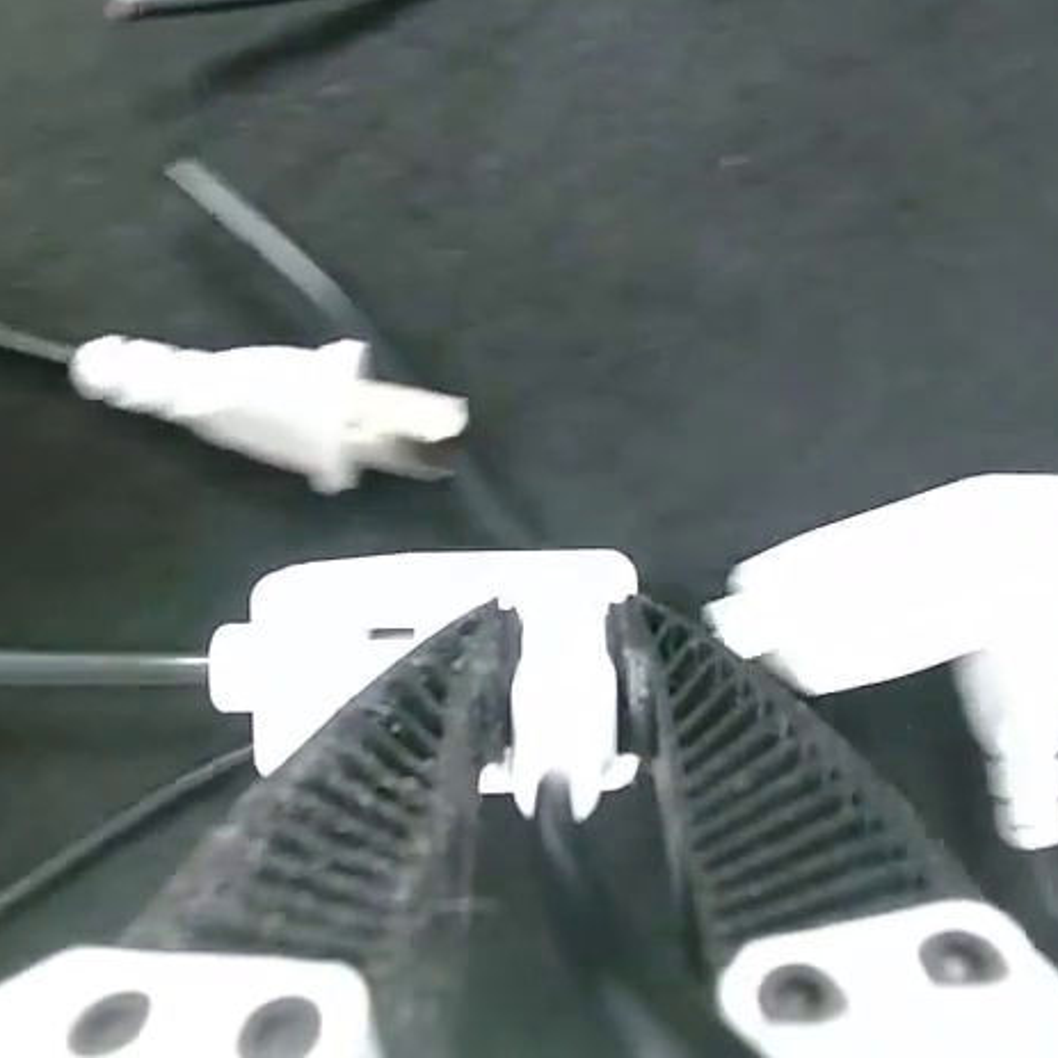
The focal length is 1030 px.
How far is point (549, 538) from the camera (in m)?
0.171
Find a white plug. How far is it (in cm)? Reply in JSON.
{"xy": [565, 704], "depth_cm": 12.2}
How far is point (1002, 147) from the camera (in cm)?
18.7
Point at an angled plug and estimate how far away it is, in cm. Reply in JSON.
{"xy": [926, 581], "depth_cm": 15.8}
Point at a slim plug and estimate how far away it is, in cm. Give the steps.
Position in the image: (263, 394)
Endpoints: (144, 413), (466, 417)
Span in pixels = sqrt((466 - 144)**2 + (417 - 413)**2) = 322 px
Physical span ~ 5.0 cm
Distance = focal length * physical span / span in pixels = 1030 * 5.0 / 322 = 16.0 cm
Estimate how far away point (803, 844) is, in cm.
9.0
